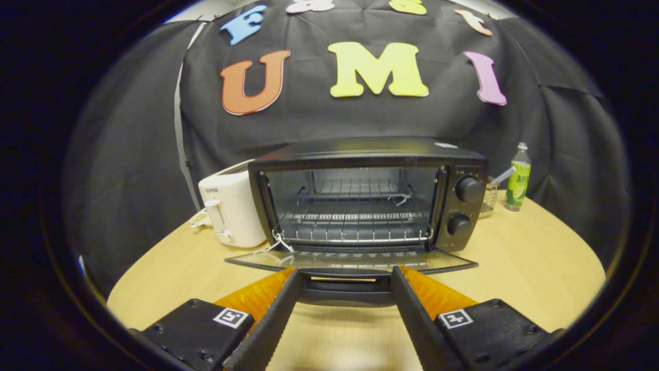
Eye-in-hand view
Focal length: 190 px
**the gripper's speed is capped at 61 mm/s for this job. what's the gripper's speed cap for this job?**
61 mm/s

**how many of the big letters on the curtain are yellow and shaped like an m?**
there is one yellow m.

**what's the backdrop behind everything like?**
it's a dark, wrinkled cloth hung up behind the table.

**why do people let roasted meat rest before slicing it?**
resting helps the meat hold on to its juices when it's cut.

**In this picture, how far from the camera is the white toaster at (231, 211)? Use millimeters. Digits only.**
294

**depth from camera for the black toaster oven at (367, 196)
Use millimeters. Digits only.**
426

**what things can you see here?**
toaster oven, white toaster, green bottle, colorful letters

